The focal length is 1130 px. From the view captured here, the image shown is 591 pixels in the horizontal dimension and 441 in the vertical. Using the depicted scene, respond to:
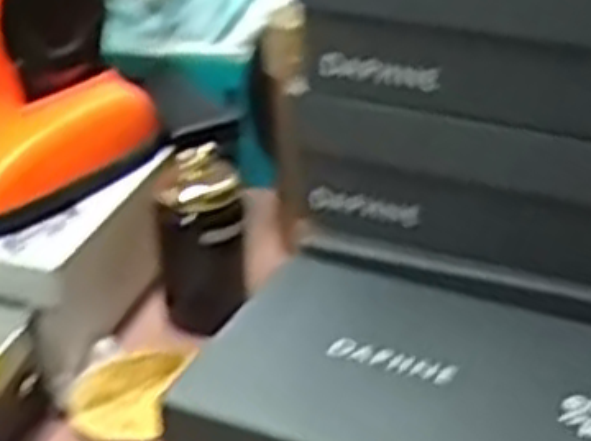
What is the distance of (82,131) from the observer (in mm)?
975

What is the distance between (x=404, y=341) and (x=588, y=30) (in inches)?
7.82

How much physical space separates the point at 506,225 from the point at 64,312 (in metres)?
0.376

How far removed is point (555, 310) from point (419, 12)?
193 millimetres

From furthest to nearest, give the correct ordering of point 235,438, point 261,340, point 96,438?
1. point 96,438
2. point 261,340
3. point 235,438

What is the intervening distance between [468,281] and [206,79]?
53.4 cm

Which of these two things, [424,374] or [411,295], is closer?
[424,374]

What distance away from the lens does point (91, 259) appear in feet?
2.950

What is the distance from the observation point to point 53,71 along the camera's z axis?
97.5 centimetres

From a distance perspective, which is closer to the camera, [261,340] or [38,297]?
[261,340]

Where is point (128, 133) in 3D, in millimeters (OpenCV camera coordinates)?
(-147, -77, 1007)

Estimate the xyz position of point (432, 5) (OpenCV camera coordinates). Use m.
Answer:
(0.078, -0.122, 0.636)

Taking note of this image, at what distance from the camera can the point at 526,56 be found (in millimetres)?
625

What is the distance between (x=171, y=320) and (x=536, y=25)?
482mm

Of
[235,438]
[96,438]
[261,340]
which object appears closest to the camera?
[235,438]

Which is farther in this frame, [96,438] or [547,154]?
[96,438]

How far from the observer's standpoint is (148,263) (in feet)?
3.125

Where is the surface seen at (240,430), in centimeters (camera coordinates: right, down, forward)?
(-2.8, 10.8, 58.1)

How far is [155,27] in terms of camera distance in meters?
1.203

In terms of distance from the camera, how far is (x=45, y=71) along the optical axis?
0.972 m

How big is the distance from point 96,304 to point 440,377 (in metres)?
0.400

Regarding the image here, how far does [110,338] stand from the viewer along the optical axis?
942mm

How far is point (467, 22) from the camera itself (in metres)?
0.631
